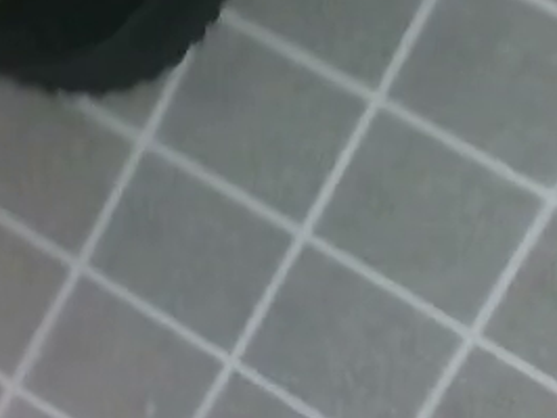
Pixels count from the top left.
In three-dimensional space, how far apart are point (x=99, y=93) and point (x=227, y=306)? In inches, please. Best guess: 2.5 inches.
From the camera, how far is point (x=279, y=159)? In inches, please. About 12.3 inches from the camera.
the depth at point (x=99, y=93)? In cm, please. Approximately 31.9 centimetres.
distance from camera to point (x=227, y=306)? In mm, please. 320 millimetres from the camera.
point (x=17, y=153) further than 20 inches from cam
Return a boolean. False
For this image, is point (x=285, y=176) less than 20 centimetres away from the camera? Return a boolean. False
